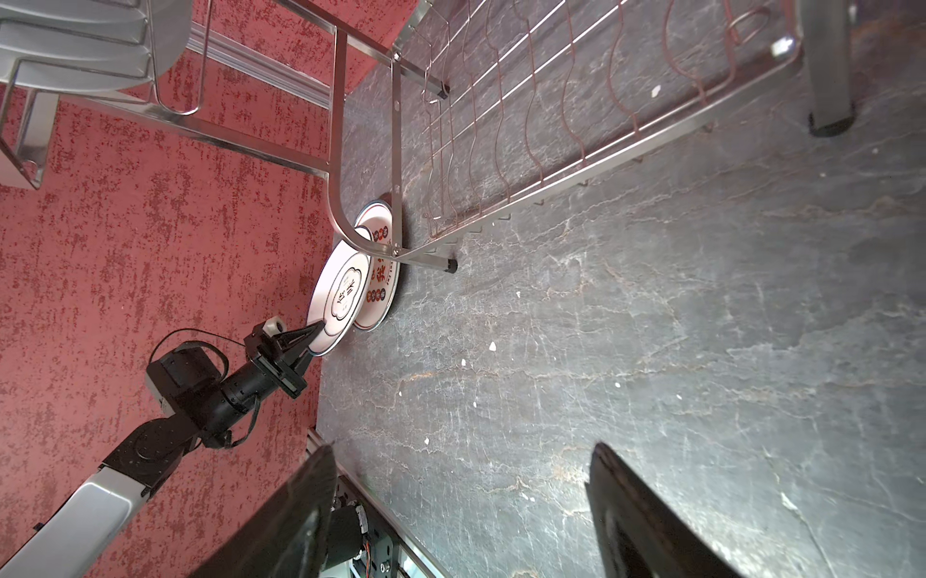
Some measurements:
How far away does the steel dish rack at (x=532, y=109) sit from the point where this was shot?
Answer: 324 mm
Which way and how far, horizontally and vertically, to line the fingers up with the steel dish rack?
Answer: Right 72 mm, then up 88 mm
